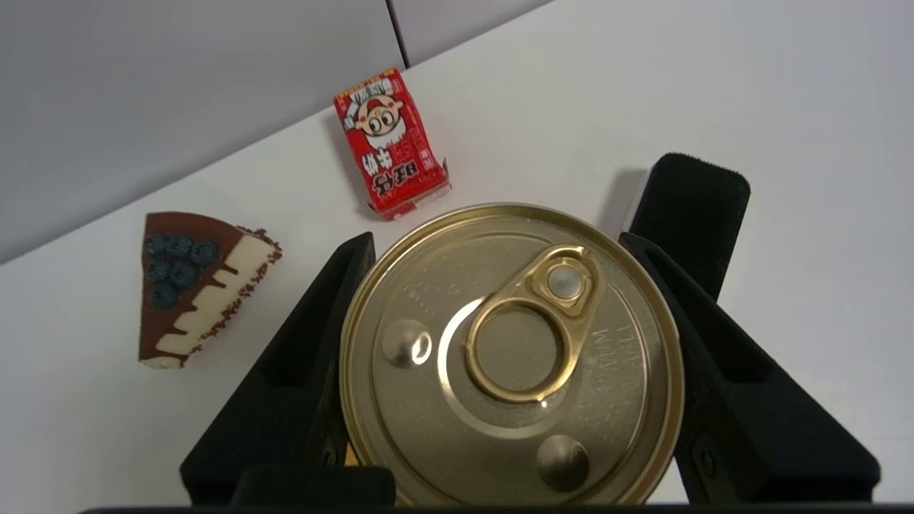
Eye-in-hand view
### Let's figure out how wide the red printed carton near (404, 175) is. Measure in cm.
4.9 centimeters

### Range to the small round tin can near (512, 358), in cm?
The small round tin can near (512, 358) sits about 8.5 centimeters away.

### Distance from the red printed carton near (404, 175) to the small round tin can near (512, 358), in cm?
approx 22.5 centimeters

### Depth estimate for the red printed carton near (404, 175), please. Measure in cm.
29.3 centimeters, roughly.

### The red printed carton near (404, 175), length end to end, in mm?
My estimate is 93 millimeters.

